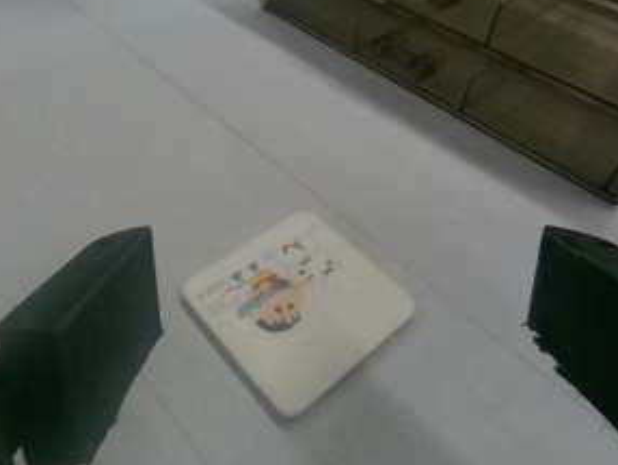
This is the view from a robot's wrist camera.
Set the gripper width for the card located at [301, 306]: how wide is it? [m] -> Approx. 0.054 m.
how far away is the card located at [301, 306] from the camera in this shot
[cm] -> Approx. 15.0 cm.
